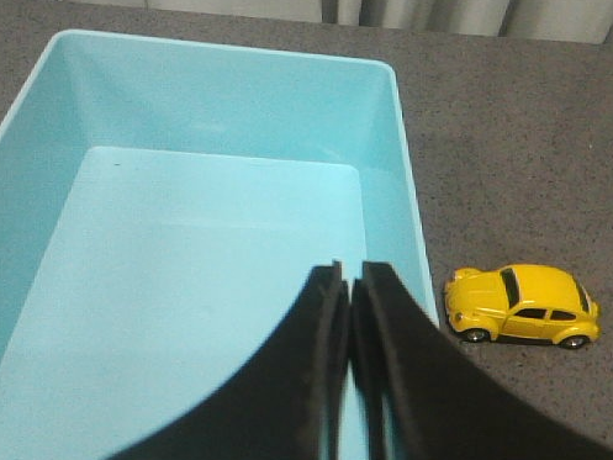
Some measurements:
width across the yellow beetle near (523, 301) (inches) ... 1.9
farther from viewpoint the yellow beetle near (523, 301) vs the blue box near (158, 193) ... blue box
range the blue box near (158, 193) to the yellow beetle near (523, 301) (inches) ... 10.7
